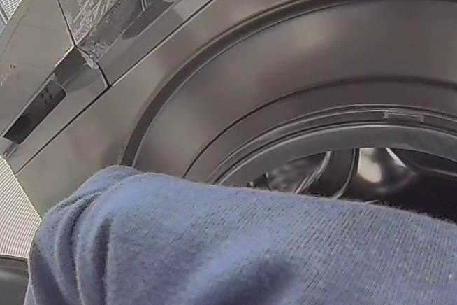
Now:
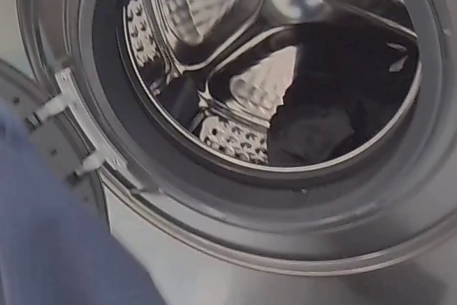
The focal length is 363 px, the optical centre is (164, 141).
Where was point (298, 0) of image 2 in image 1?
[386, 170]
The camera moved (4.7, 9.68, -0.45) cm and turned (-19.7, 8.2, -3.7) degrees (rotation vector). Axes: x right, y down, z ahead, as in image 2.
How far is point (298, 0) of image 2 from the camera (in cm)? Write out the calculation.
In image 1: (386, 170)
Lens distortion: too large to triangulate
Depth by eye ≈ 47.9 cm
